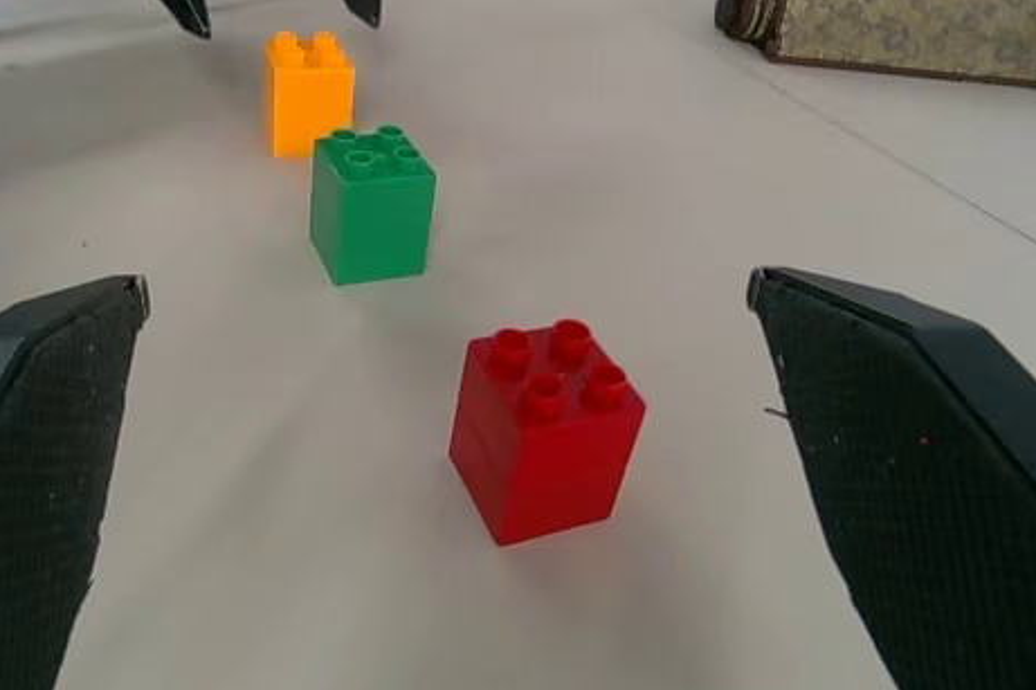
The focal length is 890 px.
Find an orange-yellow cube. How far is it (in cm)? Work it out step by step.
Pixel: (311, 93)
Opposite edges: (266, 95), (353, 95)
Span in the image = 353 - 266 = 87 px
Physical span ~ 3.4 cm
Depth = focal length * physical span / span in the image = 890 * 3.4 / 87 = 34.8 cm
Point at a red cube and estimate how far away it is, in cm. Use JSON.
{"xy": [544, 428], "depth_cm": 19.0}
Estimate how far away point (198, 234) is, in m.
0.305
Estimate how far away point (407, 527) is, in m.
0.208
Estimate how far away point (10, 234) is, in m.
0.293
